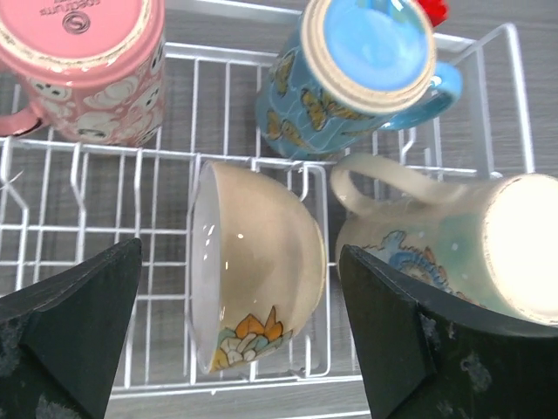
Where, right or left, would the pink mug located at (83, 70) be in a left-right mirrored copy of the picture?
right
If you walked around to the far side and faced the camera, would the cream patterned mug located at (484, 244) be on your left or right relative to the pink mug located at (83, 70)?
left
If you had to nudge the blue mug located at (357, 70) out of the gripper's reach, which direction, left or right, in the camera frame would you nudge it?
right
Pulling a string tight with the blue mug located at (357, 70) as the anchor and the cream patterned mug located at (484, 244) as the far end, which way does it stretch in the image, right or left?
right
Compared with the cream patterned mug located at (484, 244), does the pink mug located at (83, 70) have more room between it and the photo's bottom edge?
yes
